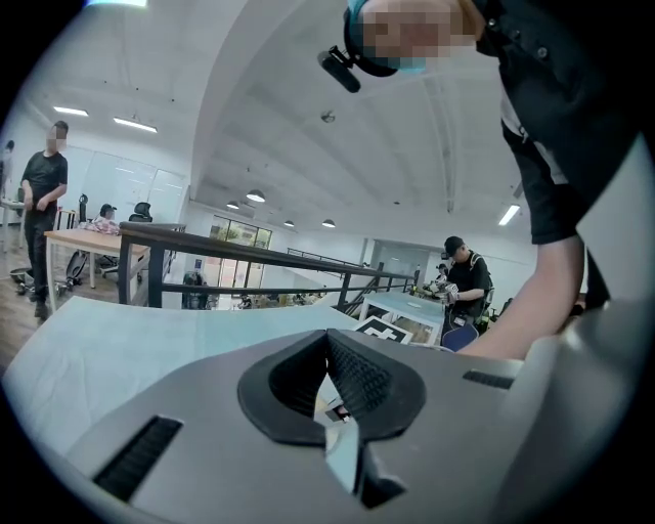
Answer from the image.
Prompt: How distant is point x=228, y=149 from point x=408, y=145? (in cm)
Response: 445.7 cm.

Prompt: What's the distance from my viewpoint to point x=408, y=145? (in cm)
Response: 253.7 cm.

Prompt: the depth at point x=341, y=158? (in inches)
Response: 136.6 in.

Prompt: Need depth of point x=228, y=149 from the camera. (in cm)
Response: 324.8 cm.

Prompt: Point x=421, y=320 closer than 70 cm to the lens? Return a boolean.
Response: False

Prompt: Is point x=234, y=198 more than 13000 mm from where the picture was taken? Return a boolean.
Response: False

